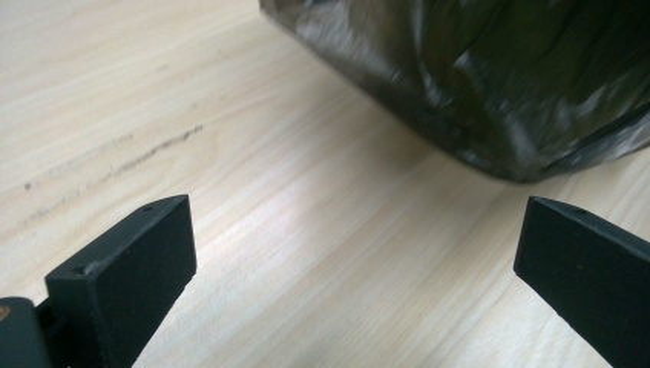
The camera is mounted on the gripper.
d_depth(the spot at pixel (244, 292), the spot at pixel (575, 278)): 74 mm
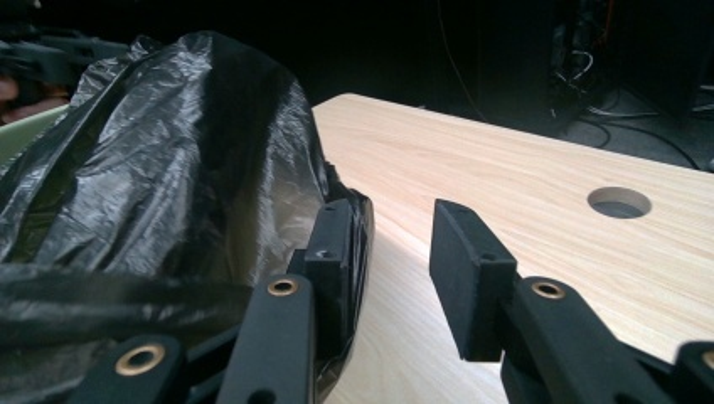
d_depth(the spot at pixel (436, 76), the spot at pixel (472, 381)): 1381 mm
